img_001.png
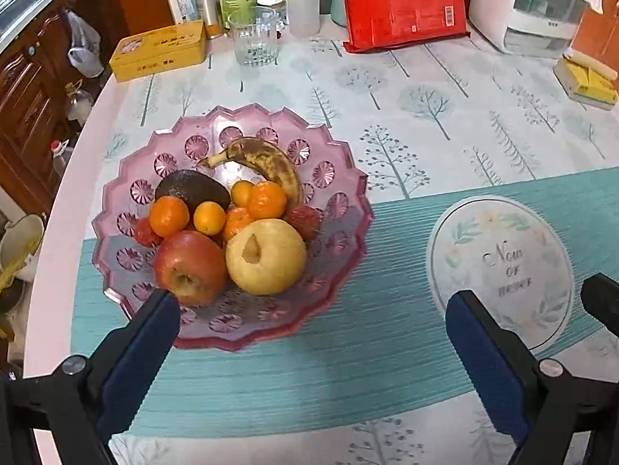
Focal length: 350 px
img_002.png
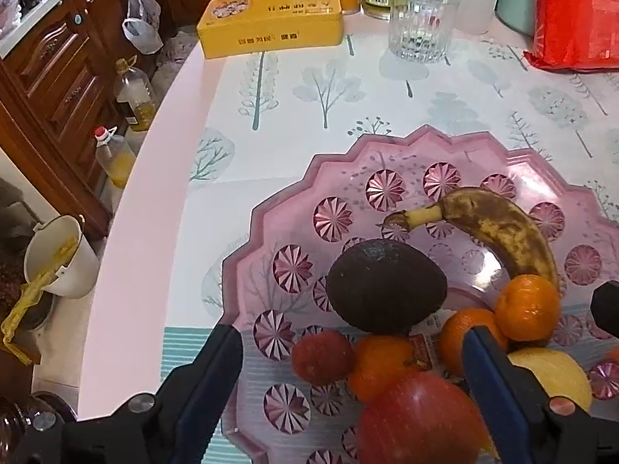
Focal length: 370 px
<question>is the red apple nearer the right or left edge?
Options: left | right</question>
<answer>right</answer>
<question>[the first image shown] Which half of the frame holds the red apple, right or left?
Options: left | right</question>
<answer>left</answer>
